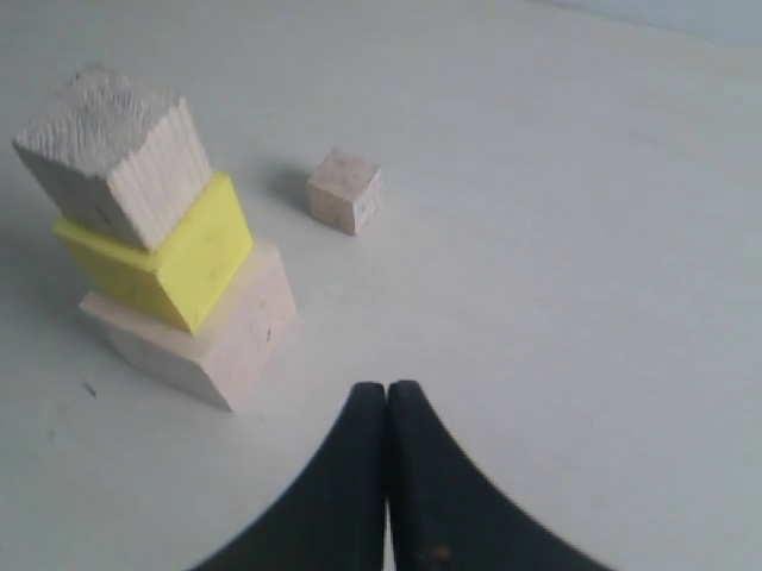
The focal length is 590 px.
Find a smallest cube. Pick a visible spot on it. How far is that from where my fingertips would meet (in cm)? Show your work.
Where the fingertips would meet: pixel (386, 427), depth ≈ 12.0 cm
Smallest cube: pixel (345, 184), depth ≈ 41.3 cm
Ahead = object depth - fingertip depth = 41.3 - 12.0 = 29.3 cm
Right of the fingertips ≈ -2.5 cm
Down from the fingertips ≈ -8.9 cm
Distance = √(ahead² + right² + down²) = √(29.3² + (-2.5)² + (-8.9)²) = 30.7 cm
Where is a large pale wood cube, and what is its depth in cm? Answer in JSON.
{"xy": [216, 363], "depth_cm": 31.9}
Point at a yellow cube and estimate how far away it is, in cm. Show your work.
Location: (173, 284)
Edges: (92, 285), (252, 239)
Size in pixels = √((252 - 92)² + (285 - 239)²) = 166 px
Physical size ≈ 8.5 cm
Depth = focal length · physical size / size in pixels = 590 · 8.5 / 166 = 30.2 cm
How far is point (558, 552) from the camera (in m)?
0.061
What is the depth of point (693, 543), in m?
0.317
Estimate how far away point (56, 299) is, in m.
0.424
